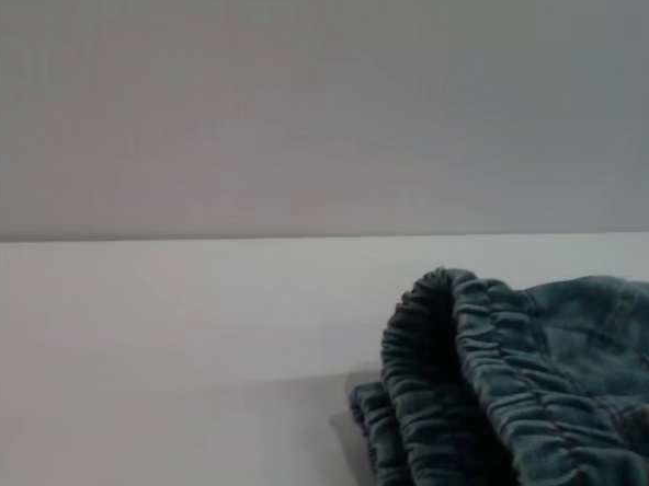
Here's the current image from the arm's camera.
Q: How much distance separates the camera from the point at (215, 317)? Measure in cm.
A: About 35.3 centimeters.
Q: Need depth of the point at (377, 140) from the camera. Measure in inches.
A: The point at (377, 140) sits about 16.0 inches away.
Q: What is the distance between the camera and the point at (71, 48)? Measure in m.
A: Somewhere near 0.327 meters.
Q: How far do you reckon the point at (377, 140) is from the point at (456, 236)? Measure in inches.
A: Around 4.1 inches, point to point.
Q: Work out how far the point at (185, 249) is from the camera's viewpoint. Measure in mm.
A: It's roughly 404 millimeters from the lens.
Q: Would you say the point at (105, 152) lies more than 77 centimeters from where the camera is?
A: No
